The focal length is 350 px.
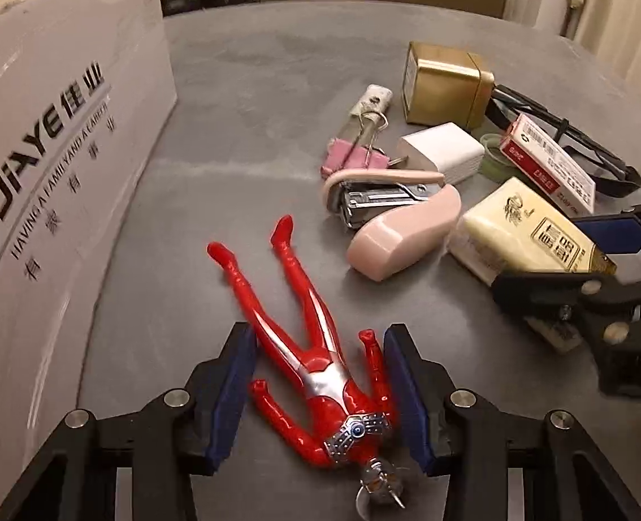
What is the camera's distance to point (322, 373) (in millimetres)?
116

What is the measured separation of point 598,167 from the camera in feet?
0.690

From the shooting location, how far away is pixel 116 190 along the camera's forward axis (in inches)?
5.75

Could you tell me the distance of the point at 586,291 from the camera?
8.5 centimetres

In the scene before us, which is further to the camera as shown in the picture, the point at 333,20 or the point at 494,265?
the point at 333,20

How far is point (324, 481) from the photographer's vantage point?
10.5cm

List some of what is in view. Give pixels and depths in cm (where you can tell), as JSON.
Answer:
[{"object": "pack", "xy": [523, 232], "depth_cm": 13.1}, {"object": "white cardboard box", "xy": [9, 198]}]

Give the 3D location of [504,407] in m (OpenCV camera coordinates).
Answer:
(0.074, 0.060, 0.118)

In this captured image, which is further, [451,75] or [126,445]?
[451,75]

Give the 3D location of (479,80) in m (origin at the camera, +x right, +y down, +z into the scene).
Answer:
(0.101, -0.113, 0.182)

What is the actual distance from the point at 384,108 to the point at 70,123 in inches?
7.54

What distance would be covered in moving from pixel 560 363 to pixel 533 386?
20 millimetres

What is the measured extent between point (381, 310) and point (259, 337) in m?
0.051

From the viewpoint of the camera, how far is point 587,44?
114.9 cm

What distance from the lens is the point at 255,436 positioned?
113 mm

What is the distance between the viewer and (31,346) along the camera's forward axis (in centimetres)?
8.2

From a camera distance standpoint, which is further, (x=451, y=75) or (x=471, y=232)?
(x=451, y=75)
